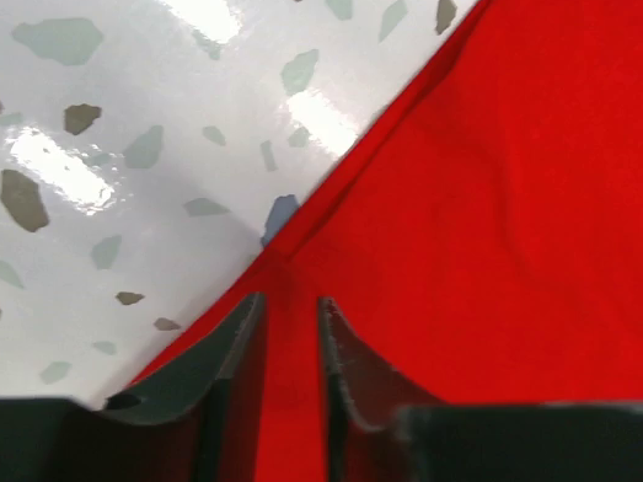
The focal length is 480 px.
[INFO] pixel (x=181, y=399) observed depth: 7.4 cm
[INFO] pixel (x=133, y=405) distance from viewpoint: 7.0 cm
[INFO] pixel (x=357, y=188) or pixel (x=630, y=348) farther away: pixel (x=630, y=348)
[INFO] pixel (x=577, y=466) camera depth: 3.2 cm
